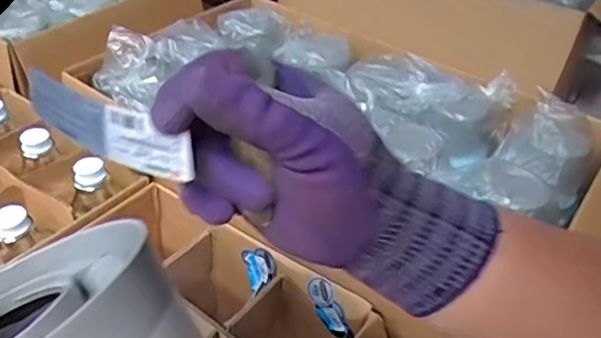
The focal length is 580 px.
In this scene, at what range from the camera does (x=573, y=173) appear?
85.3 cm

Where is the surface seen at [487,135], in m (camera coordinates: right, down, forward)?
(0.299, -0.054, 0.924)

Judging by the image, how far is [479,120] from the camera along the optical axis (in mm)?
906

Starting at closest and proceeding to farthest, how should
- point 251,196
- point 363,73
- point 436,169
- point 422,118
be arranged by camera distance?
point 251,196
point 436,169
point 422,118
point 363,73

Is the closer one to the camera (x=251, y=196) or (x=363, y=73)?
(x=251, y=196)

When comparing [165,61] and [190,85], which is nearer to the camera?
[190,85]

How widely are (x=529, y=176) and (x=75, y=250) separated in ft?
2.182

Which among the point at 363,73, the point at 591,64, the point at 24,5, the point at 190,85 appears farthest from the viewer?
the point at 591,64

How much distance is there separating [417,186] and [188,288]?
599 millimetres

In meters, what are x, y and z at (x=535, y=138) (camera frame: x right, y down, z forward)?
(0.338, -0.044, 0.829)

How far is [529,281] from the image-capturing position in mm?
293

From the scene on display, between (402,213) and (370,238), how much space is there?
0.77 inches

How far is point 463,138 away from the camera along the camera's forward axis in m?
0.903

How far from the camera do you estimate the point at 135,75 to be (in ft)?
2.936

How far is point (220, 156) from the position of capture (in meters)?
0.274

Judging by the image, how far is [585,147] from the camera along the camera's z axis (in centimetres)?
84.9

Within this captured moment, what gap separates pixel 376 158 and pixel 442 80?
0.731 metres

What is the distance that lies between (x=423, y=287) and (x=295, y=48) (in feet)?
2.617

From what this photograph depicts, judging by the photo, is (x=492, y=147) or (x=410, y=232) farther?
(x=492, y=147)

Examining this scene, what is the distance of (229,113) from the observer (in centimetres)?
23.0

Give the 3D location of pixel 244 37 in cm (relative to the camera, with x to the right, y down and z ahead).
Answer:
(-10.3, -24.1, 106.0)

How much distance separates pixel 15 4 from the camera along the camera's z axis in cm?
114.2
